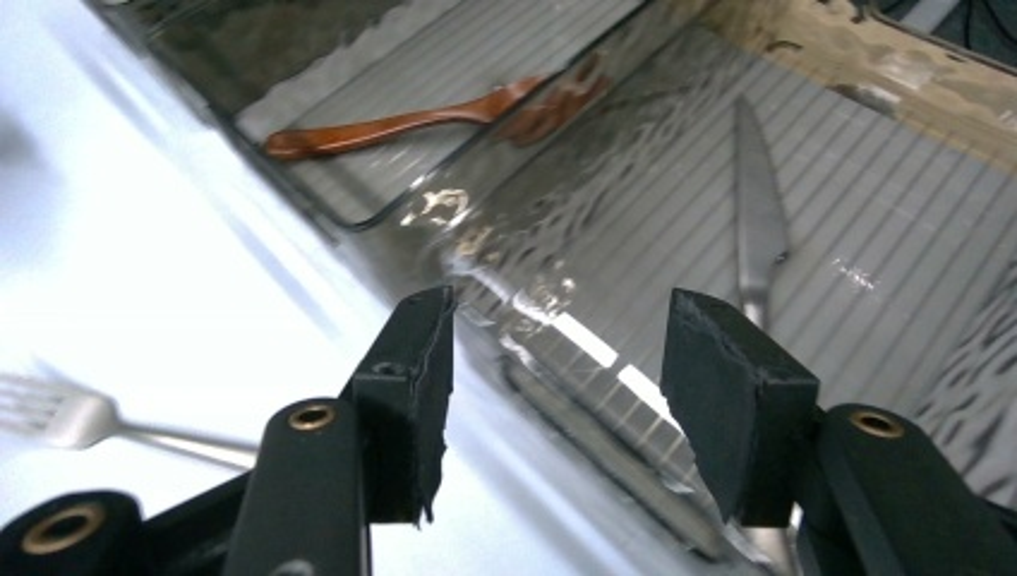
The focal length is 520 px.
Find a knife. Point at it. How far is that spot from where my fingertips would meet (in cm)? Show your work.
Where the fingertips would meet: pixel (549, 318), depth ≈ 11.2 cm
Knife: pixel (756, 195), depth ≈ 24.7 cm
Forward = object depth - fingertip depth = 24.7 - 11.2 = 13.5 cm
Right of the fingertips ≈ 10.9 cm
Down from the fingertips ≈ -5.0 cm
Total distance = √(forward² + right² + down²) = √(13.5² + 10.9² + (-5.0)²) = 18.1 cm
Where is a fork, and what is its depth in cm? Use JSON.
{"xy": [58, 414], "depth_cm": 23.3}
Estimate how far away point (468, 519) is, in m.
0.195
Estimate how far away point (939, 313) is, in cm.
21.0
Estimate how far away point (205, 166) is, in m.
0.292
